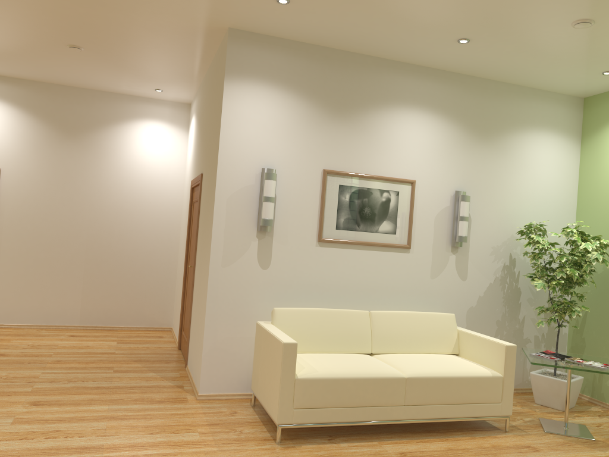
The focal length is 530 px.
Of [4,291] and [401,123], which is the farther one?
[4,291]

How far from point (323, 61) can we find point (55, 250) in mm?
4626

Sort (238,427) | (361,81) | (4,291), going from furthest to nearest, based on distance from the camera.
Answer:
1. (4,291)
2. (361,81)
3. (238,427)

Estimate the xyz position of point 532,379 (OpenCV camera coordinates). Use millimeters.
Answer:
(2329, 1539, 5385)

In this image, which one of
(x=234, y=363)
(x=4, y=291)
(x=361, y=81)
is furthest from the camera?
(x=4, y=291)

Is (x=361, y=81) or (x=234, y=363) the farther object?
(x=361, y=81)

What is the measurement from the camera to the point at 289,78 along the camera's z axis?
4940 millimetres

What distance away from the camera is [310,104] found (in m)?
5.01

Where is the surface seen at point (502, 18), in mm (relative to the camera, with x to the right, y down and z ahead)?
(1559, -1652, 4145)

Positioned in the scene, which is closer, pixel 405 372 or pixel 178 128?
pixel 405 372

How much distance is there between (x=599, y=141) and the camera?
5789 mm

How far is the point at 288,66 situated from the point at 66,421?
352 cm

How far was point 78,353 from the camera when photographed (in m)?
5.99

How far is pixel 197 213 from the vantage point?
5950 mm

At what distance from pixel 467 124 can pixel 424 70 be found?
2.40 ft

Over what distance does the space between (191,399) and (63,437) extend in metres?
1.22

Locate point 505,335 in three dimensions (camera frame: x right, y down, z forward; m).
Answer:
(2.18, 1.16, 5.72)

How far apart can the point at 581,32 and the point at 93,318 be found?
671cm

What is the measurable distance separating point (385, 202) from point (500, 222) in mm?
1394

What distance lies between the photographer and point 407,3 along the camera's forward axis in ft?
13.2

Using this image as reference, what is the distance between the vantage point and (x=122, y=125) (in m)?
7.50

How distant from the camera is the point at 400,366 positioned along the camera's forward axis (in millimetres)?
4381

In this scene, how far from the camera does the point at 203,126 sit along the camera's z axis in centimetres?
600
